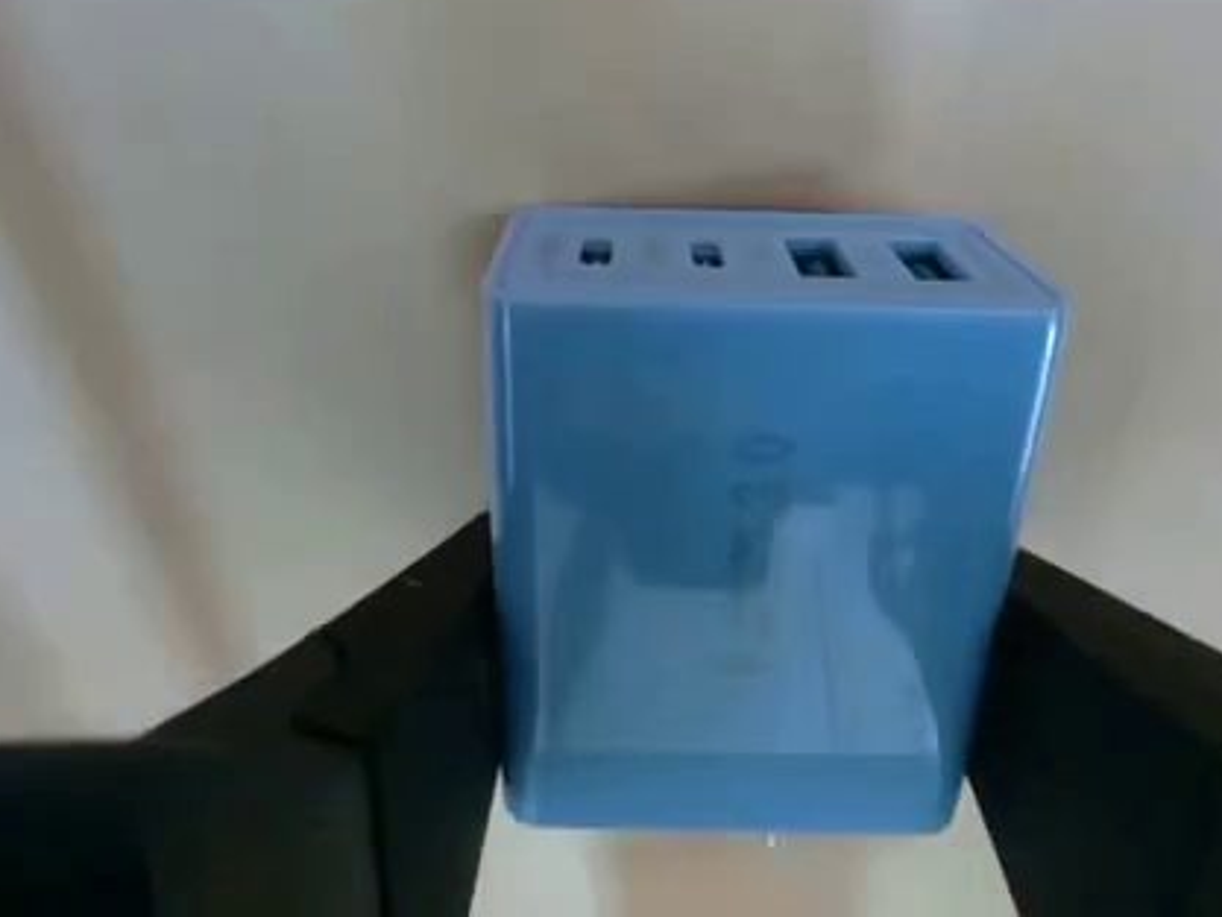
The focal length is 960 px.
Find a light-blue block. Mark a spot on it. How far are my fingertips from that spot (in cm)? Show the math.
Where the fingertips would meet: pixel (728, 560), depth ≈ 10.9 cm
Light-blue block: pixel (772, 373), depth ≈ 7.1 cm
Forward = object depth - fingertip depth = 7.1 - 10.9 = -3.8 cm
Right of the fingertips ≈ 0.0 cm
Down from the fingertips ≈ -2.0 cm
Straight-line distance = √(forward² + right² + down²) = √((-3.8)² + 0.0² + (-2.0)²) = 4.3 cm
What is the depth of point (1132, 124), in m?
0.09
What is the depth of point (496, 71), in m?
0.09
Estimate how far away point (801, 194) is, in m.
0.09
